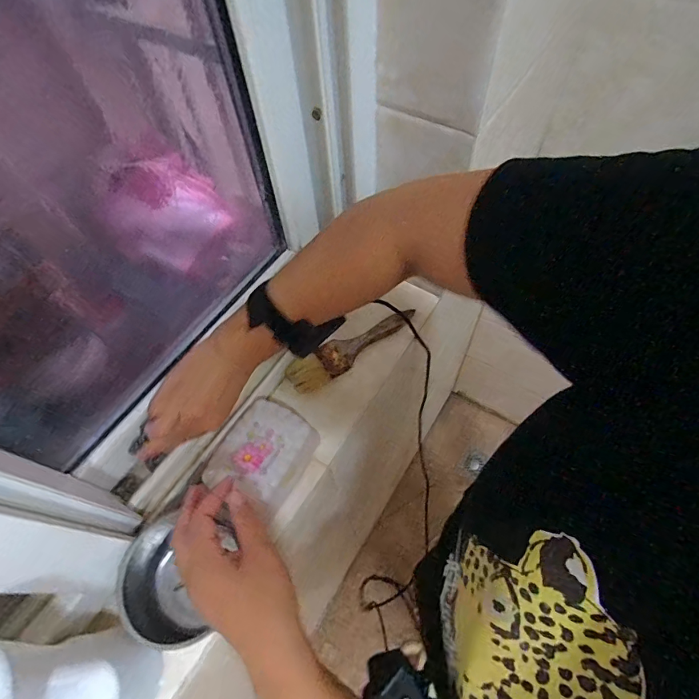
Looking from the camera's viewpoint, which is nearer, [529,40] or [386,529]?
[529,40]

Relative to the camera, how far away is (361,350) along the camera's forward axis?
0.516 metres

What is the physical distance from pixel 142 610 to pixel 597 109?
0.803m

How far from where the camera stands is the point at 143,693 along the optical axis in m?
0.331

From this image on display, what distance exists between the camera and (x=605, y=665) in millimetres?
206

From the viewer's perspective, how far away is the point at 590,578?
0.209m

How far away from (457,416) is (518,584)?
1103 millimetres

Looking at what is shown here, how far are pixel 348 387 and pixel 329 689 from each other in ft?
0.943

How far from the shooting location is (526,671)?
0.762ft

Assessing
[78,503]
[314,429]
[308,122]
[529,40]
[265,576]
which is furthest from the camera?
[529,40]

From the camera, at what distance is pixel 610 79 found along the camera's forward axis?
54.3cm

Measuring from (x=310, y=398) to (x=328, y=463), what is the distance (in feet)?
0.256

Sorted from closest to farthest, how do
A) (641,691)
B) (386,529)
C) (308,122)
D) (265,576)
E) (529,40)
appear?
(641,691) < (265,576) < (308,122) < (529,40) < (386,529)

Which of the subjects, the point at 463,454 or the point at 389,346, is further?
the point at 463,454

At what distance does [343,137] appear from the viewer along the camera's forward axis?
1.365 ft

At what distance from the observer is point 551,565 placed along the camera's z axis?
0.222m

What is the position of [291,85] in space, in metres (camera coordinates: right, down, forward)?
(-0.052, -0.239, 0.377)

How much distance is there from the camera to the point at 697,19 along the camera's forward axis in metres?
0.447

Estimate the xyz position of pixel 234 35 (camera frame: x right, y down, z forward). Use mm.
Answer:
(-87, -240, 317)

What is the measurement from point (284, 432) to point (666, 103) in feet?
2.113

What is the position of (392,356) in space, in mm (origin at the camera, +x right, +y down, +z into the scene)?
(53, 9, 518)

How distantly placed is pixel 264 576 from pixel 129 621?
146 mm

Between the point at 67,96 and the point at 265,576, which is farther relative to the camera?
the point at 67,96
